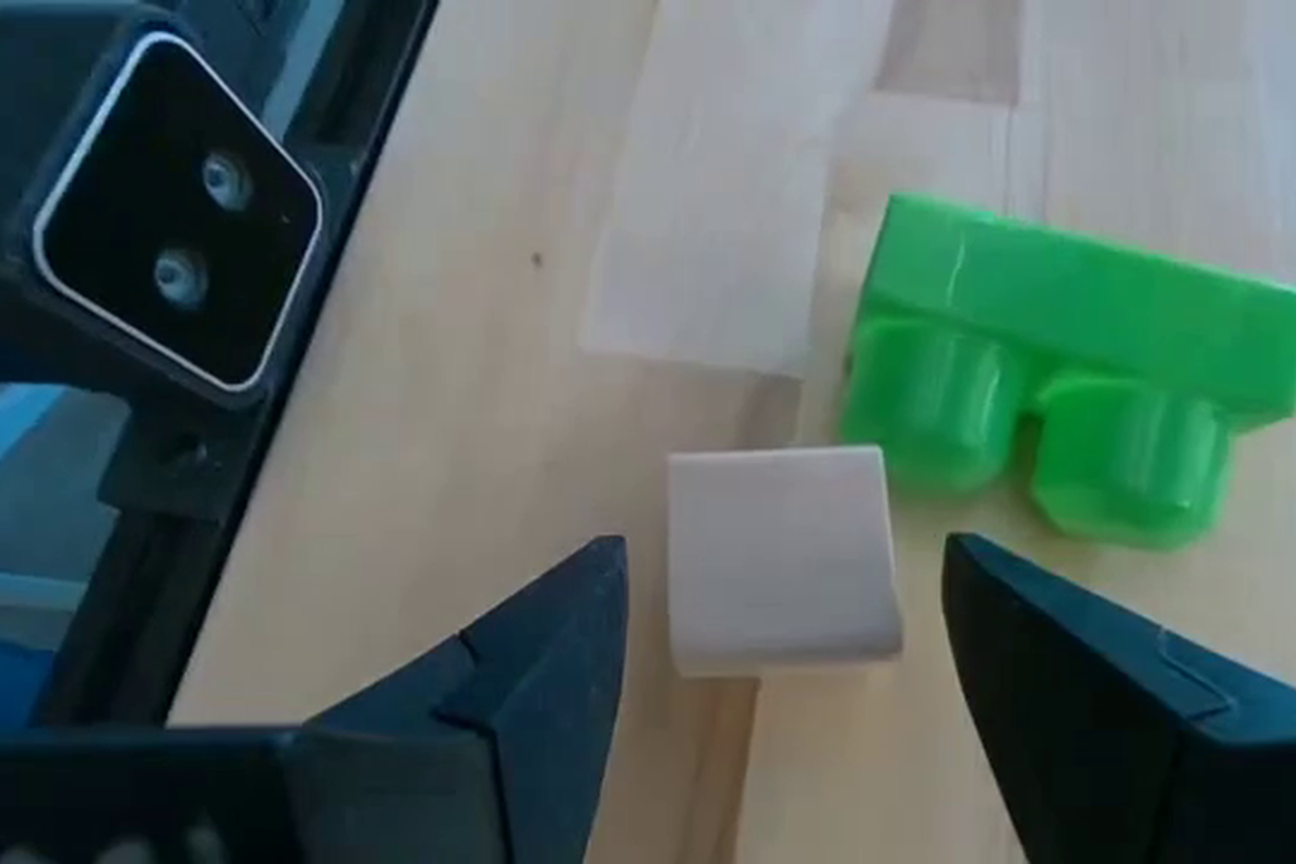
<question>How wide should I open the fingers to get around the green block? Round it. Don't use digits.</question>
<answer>four centimetres</answer>
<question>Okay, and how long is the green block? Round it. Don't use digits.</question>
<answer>six centimetres</answer>
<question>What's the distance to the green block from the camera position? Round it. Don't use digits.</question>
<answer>eleven centimetres</answer>
